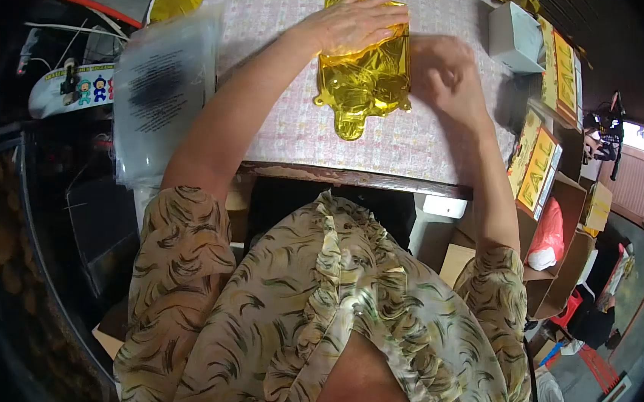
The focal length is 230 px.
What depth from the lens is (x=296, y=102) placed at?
31.6 centimetres

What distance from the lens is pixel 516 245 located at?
10.53 inches

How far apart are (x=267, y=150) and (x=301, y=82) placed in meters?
0.111

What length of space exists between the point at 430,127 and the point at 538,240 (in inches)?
34.41

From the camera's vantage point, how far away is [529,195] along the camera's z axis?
0.340m

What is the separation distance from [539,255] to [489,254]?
773 mm

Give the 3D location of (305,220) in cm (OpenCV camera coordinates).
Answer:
(-2.2, 2.5, 30.2)

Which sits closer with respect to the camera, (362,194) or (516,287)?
(516,287)

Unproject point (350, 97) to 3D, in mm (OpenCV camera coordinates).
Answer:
(40, -151, 313)

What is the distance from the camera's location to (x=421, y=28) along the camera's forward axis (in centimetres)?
28.1

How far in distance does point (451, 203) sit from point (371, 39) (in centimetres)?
88.2

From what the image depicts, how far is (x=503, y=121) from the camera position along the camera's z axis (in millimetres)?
313

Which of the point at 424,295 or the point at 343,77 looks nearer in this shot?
the point at 424,295

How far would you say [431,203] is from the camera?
926 millimetres

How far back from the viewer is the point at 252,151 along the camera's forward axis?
0.325 meters

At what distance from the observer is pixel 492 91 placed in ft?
0.982

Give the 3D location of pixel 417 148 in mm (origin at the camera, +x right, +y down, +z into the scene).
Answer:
(146, -81, 331)

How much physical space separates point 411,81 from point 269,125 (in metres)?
0.225

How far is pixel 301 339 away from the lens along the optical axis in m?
0.151

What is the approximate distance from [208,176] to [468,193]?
39.6cm

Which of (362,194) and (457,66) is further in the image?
(362,194)
